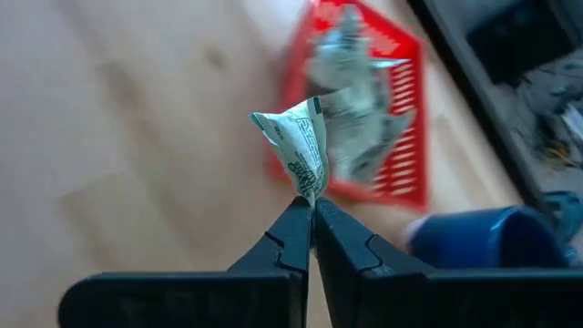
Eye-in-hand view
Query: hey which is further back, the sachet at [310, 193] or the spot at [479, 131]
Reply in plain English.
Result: Out of the sachet at [310, 193] and the spot at [479, 131], the one further from the camera is the spot at [479, 131].
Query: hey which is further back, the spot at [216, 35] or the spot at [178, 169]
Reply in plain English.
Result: Out of the spot at [216, 35] and the spot at [178, 169], the one further from the camera is the spot at [216, 35].
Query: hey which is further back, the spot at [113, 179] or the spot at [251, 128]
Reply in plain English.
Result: Out of the spot at [113, 179] and the spot at [251, 128], the one further from the camera is the spot at [251, 128].
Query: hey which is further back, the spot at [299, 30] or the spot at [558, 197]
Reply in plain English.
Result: Out of the spot at [299, 30] and the spot at [558, 197], the one further from the camera is the spot at [558, 197].
